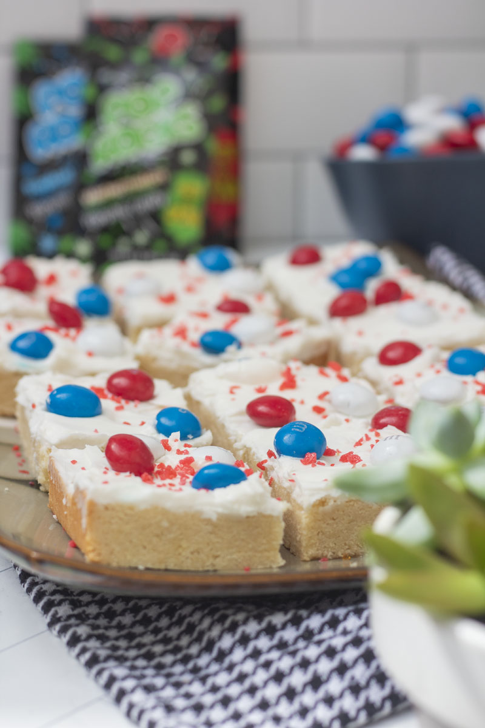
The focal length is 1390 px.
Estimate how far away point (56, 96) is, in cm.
62.5
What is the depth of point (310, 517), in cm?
32.9
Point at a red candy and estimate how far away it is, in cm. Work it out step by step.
Pixel: (270, 411)
Edges: (245, 409), (295, 412)
Size in pixels = sqrt((295 - 245)**2 + (412 - 409)**2) = 50 px
Actual size ~ 1.3 cm
Distance from the camera = focal length * actual size / size in pixels = 1390 * 1.3 / 50 = 36.1 cm
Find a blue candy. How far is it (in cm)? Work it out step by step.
Pixel: (217, 476)
Edges: (192, 480), (244, 473)
Size in pixels = sqrt((244 - 192)**2 + (480 - 473)**2) = 52 px
Actual size ~ 1.2 cm
Distance from the camera = focal length * actual size / size in pixels = 1390 * 1.2 / 52 = 32.1 cm
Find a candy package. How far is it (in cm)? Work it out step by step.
Pixel: (160, 136)
Edges: (151, 256), (171, 18)
Size in pixels = sqrt((171 - 151)**2 + (256 - 18)**2) = 239 px
Actual size ~ 10.7 cm
Distance from the camera = focal length * actual size / size in pixels = 1390 * 10.7 / 239 = 62.2 cm
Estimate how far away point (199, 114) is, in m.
0.62
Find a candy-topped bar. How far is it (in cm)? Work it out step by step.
Pixel: (164, 506)
Edges: (51, 487), (282, 528)
Size in pixels = sqrt((282 - 51)**2 + (528 - 487)**2) = 235 px
Actual size ~ 5.4 cm
Distance from the camera = focal length * actual size / size in pixels = 1390 * 5.4 / 235 = 31.9 cm
